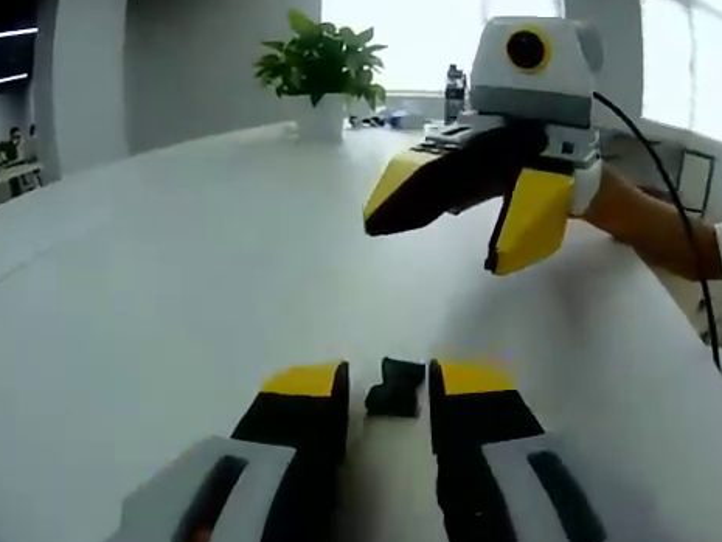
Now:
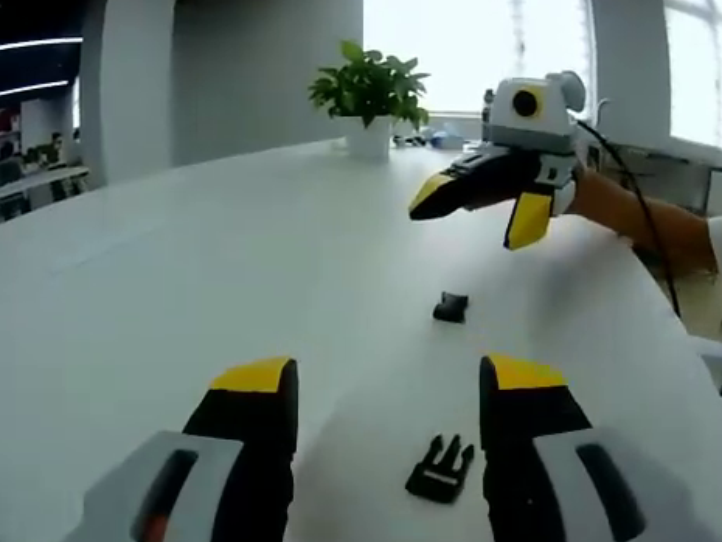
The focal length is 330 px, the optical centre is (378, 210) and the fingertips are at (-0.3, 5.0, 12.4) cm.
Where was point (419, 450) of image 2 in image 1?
out of view
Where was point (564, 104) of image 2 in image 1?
[581, 54]
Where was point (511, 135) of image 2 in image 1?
[505, 98]
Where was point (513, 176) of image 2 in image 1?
[508, 154]
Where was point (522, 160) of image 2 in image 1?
[522, 132]
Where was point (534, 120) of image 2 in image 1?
[540, 74]
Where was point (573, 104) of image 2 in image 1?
[591, 57]
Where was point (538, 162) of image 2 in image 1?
[543, 135]
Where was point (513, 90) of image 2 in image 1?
[507, 33]
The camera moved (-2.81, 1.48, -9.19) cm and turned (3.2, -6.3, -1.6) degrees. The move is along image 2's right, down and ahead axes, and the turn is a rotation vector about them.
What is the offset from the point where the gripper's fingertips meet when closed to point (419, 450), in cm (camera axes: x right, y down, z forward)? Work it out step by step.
Match in image 1: out of view, so can't triangulate
Depth by eye ≈ 11.5 cm
Right of the camera ≈ 1.8 cm
Down from the camera ≈ 10.5 cm
Offset = (right, down, depth) − fingertips = (1.8, 10.5, 11.5) − (-0.3, 5.0, 12.4) = (2.1, 5.5, -0.9) cm
Between the fingers? no
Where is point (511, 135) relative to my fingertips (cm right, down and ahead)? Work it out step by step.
Match in image 1: (505, 98)
Lens distortion: too large to triangulate
Depth by eye ≈ 27.3 cm
Right of the camera ≈ 11.9 cm
Down from the camera ≈ -6.7 cm
Offset = (right, down, depth) − fingertips = (11.9, -6.7, 27.3) − (-0.3, 5.0, 12.4) = (12.2, -11.7, 14.9) cm
Between the fingers? no
